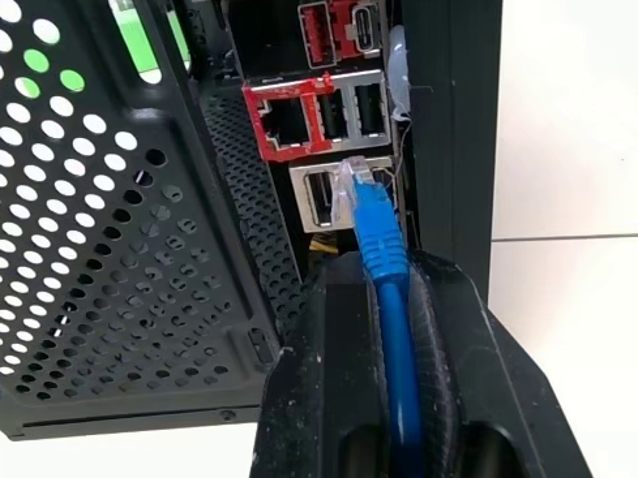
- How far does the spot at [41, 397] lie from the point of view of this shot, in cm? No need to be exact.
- about 19 centimeters
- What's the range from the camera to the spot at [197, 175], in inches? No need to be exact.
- about 5 inches
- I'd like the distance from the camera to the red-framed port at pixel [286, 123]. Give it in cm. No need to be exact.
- about 12 centimeters
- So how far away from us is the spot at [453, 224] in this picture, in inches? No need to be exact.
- about 5 inches
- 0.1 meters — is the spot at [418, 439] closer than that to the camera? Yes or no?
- yes
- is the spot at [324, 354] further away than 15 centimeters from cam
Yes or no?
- no
